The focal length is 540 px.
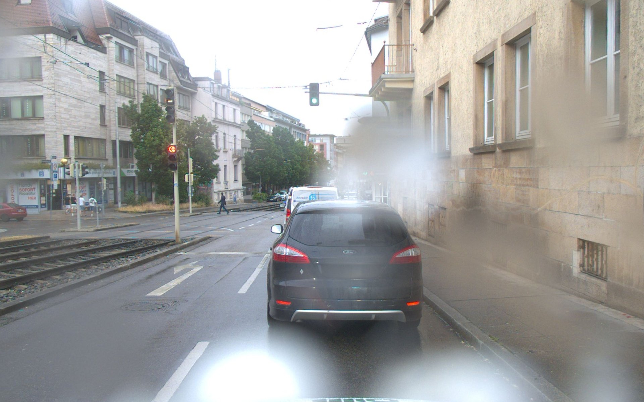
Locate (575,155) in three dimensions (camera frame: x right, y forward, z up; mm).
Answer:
(3420, 7467, 560)

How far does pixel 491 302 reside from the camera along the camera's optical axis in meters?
7.27

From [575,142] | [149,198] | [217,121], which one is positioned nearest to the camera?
[575,142]

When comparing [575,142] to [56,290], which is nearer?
[575,142]

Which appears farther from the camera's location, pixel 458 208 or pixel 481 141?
pixel 458 208

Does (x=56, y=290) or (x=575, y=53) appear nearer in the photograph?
(x=575, y=53)

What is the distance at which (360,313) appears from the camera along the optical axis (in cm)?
546

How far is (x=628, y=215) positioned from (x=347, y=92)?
1912cm

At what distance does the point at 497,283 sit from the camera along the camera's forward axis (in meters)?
8.63

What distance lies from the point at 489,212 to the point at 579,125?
3838 millimetres

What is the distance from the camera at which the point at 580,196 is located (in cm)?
736

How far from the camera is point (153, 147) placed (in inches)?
2131

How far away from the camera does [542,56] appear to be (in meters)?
8.47

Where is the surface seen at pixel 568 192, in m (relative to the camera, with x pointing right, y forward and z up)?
(3.43, 7.68, 0.07)

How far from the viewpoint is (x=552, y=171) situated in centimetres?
820

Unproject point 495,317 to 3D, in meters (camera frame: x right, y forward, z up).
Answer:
(1.96, 6.33, -1.34)

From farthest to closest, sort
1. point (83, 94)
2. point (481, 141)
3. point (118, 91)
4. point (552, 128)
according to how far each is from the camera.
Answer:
point (118, 91)
point (83, 94)
point (481, 141)
point (552, 128)

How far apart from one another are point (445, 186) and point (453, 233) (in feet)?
4.65

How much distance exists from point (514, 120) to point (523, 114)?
19cm

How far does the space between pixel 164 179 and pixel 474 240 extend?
167 ft

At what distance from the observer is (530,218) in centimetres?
906

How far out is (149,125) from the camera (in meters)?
52.9

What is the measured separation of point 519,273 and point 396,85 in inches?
414
